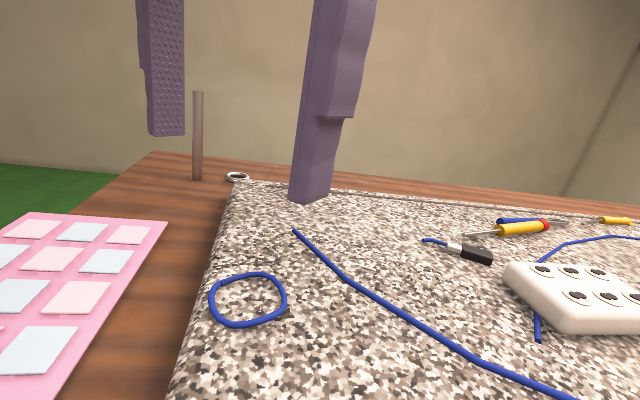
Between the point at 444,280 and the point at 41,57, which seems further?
the point at 41,57

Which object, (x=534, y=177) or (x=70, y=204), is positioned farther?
(x=534, y=177)

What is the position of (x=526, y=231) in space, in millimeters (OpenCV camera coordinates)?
(358, 55, 519)

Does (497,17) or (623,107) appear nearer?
(497,17)

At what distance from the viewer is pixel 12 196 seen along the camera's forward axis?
5.751 feet

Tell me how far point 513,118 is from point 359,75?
9.940 feet

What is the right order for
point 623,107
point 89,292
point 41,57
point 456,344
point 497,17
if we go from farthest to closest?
point 623,107 > point 497,17 > point 41,57 > point 89,292 > point 456,344

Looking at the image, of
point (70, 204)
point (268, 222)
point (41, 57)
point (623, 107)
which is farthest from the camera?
point (623, 107)

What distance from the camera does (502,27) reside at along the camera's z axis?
7.450ft

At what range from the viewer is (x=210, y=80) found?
2120mm

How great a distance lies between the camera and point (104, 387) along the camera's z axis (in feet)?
0.755

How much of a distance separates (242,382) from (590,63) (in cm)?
348.4

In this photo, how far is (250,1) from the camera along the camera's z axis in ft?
6.453

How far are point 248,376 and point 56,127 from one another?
2.679 metres

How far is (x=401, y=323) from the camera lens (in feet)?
0.913

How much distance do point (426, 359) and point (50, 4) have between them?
2.685 metres

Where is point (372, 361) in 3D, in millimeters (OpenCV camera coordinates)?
(41, 127, 235)

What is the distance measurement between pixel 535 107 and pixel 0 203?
12.583ft

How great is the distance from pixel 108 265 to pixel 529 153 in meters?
3.286

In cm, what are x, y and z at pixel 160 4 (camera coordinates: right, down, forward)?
(-10.1, -12.4, 19.0)

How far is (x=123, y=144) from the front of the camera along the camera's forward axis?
86.79 inches

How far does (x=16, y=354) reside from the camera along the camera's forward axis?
0.764 feet

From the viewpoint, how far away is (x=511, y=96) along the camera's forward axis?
98.64 inches
